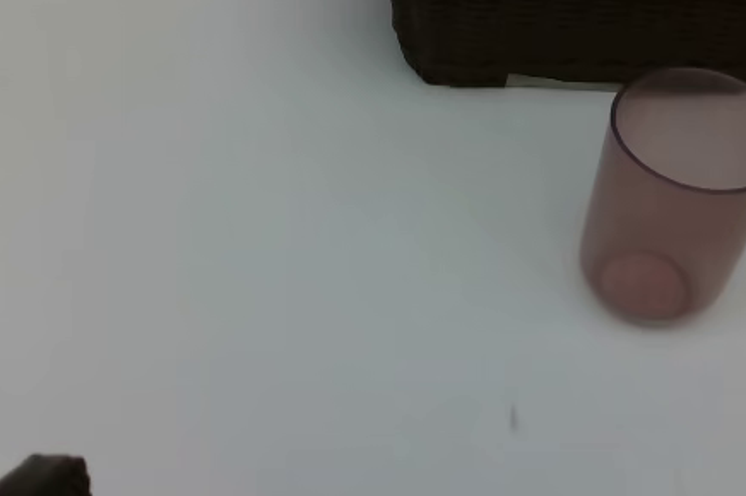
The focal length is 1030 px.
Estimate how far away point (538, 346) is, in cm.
43.8
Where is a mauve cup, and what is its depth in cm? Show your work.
Pixel: (697, 154)
Edges: (659, 320), (716, 72)
Size in pixels = √((716 - 659)² + (320 - 72)²) = 254 px
Physical size ≈ 10.4 cm
Distance from the camera = focal length × physical size / size in pixels = 1030 × 10.4 / 254 = 42.2 cm
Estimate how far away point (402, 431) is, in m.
0.408
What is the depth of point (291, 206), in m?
0.481
